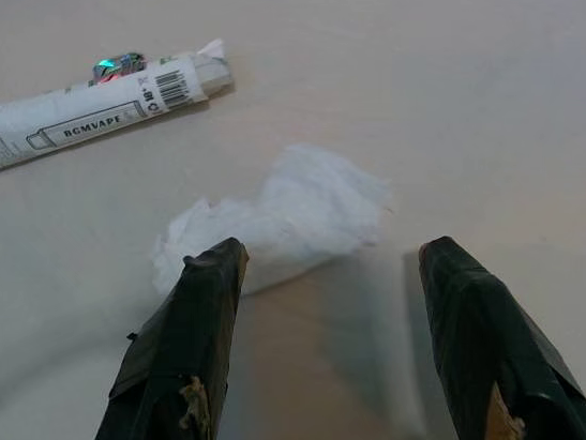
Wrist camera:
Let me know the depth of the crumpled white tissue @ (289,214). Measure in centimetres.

11.6

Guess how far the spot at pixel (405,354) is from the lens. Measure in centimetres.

10.4

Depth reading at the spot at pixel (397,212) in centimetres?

11.9

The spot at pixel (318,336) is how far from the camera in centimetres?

10.9

